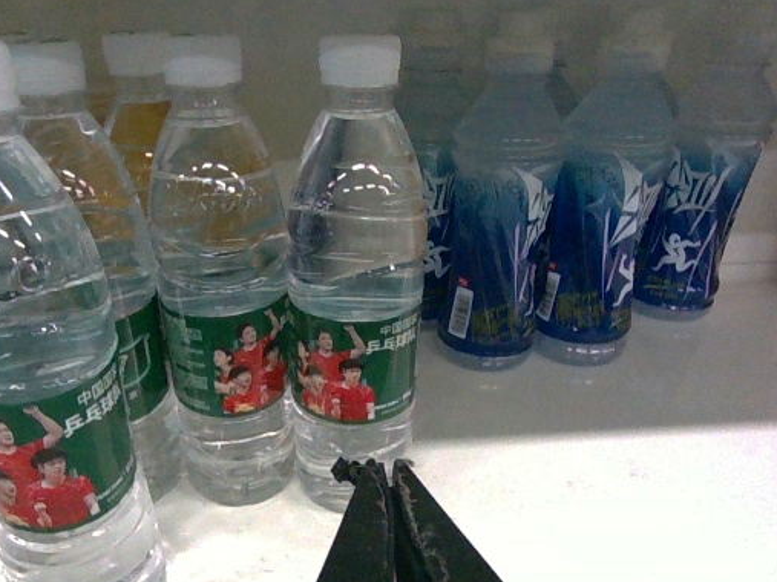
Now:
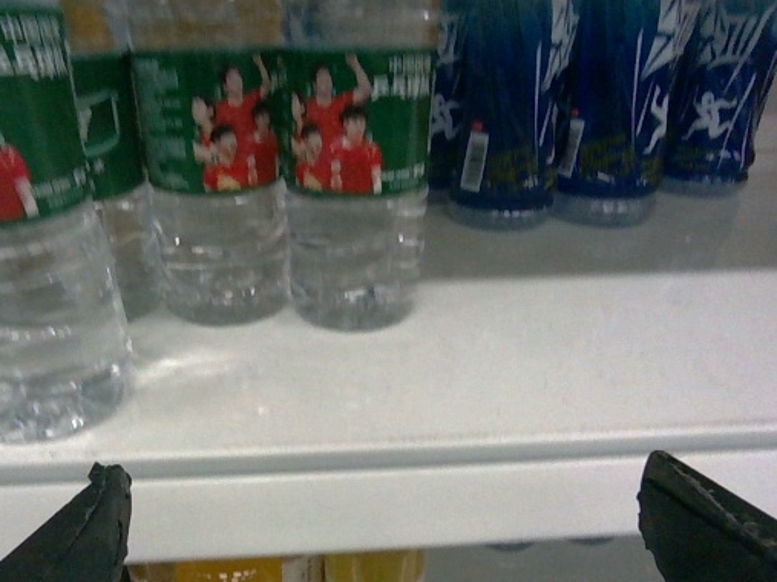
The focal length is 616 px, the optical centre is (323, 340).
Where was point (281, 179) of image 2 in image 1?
[288, 390]
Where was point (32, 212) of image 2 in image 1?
[96, 511]
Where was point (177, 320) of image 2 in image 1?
[198, 497]
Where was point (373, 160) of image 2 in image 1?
[367, 397]
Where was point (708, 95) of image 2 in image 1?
[675, 236]
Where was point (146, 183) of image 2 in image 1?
[172, 393]
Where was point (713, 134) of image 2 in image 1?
[680, 268]
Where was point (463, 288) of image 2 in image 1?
[448, 453]
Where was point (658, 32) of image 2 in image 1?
[623, 212]
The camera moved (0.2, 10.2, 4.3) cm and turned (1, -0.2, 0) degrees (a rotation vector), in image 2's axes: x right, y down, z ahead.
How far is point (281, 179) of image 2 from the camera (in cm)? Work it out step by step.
Same point in image 1: (288, 390)
Lens distortion: small
Corrected for the turn = (288, 390) rotated by (-1, 0.2, 0) degrees = (290, 401)
Parallax in y = 401 - 179 = 222 px
Pixels from centre = 401 - 340 = 61 px
Depth = (focal length * move down - pixels from centre * move ahead) / parallax = (616 * 10.2 - 61 * 4.3) / 222 = (6283.2 - 262.3) / 222 = 6020.9 / 222 = 27.1 cm
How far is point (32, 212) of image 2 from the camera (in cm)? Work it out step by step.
Same point in image 1: (96, 511)
Lens distortion: small
Corrected for the turn = (96, 511) rotated by (-1, 0.2, 0) degrees = (97, 522)
Parallax in y = 522 - 212 = 310 px
Pixels from centre = 522 - 340 = 182 px
Depth = (focal length * move down - pixels from centre * move ahead) / parallax = (616 * 10.2 - 182 * 4.3) / 310 = (6283.2 - 782.6) / 310 = 5500.6 / 310 = 17.7 cm
